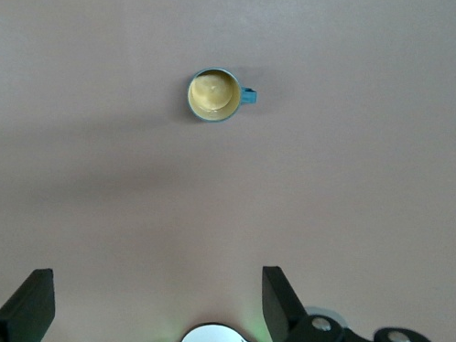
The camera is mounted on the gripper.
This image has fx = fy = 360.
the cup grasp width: 9.1 cm.
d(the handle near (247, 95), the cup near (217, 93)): 5.2 cm.
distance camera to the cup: 61.2 cm.
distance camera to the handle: 59.4 cm.
